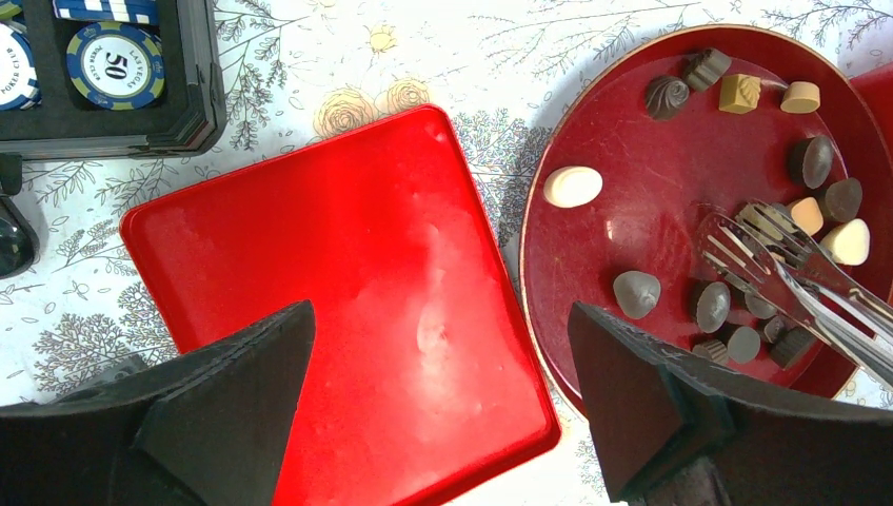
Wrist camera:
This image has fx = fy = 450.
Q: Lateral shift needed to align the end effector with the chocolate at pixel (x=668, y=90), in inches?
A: right: 5.8 inches
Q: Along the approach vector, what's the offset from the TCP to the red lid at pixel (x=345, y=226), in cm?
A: 11.5 centimetres
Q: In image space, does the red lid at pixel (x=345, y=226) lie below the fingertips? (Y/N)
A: N
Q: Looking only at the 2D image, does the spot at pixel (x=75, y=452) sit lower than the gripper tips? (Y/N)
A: Y
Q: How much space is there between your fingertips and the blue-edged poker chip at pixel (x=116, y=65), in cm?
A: 19.7 centimetres
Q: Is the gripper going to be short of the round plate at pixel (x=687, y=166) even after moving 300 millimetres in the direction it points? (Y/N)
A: N
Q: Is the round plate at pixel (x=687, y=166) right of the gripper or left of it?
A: right
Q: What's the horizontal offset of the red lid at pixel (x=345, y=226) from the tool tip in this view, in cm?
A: left: 6.2 centimetres
